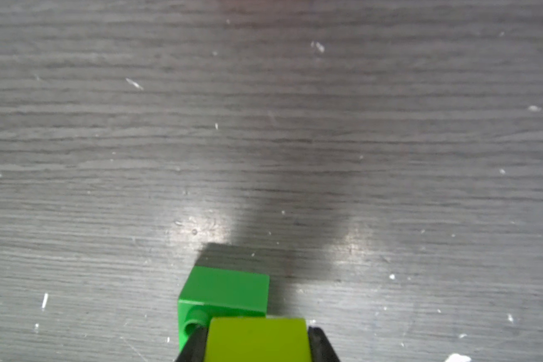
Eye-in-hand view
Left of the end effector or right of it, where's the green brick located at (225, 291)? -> Easy: left.
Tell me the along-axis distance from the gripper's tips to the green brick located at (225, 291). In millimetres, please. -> 12 mm along the approach axis.
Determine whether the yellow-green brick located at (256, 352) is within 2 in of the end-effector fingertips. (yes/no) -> yes
